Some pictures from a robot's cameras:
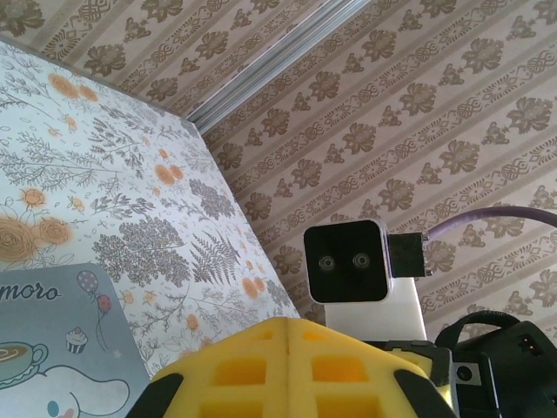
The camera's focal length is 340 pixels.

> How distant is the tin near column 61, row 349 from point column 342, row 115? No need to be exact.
65 centimetres
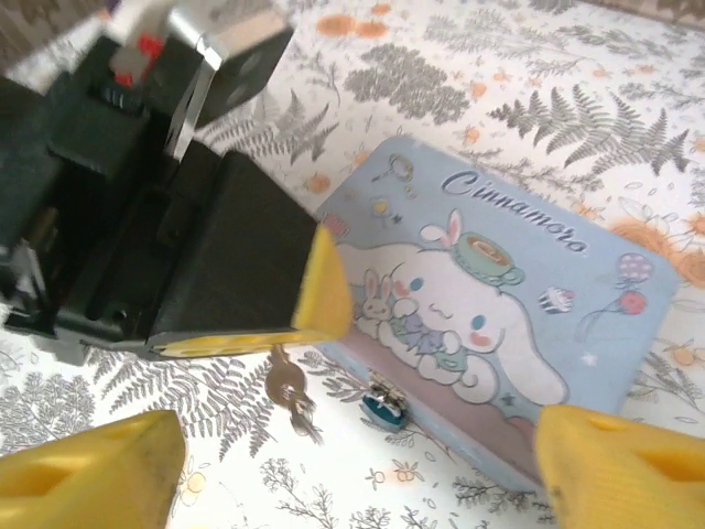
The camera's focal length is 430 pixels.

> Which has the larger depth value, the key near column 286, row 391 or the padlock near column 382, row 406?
The key
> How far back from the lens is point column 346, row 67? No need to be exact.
42 centimetres
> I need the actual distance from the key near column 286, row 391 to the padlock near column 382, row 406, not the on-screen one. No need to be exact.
7 centimetres
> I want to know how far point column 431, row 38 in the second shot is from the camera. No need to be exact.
44 centimetres
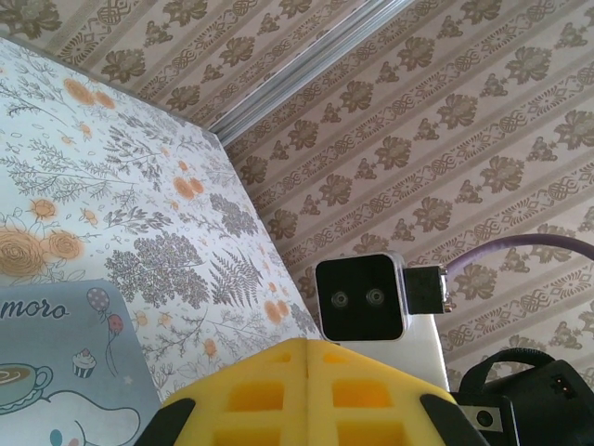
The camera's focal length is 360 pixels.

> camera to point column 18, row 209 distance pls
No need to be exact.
31 centimetres
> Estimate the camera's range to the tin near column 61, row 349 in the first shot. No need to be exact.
20 centimetres
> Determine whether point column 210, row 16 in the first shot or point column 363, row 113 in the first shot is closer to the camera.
Point column 210, row 16 in the first shot
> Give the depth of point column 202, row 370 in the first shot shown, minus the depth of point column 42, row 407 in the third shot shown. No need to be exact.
-11 centimetres
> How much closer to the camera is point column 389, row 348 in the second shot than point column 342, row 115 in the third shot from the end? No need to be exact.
52 centimetres
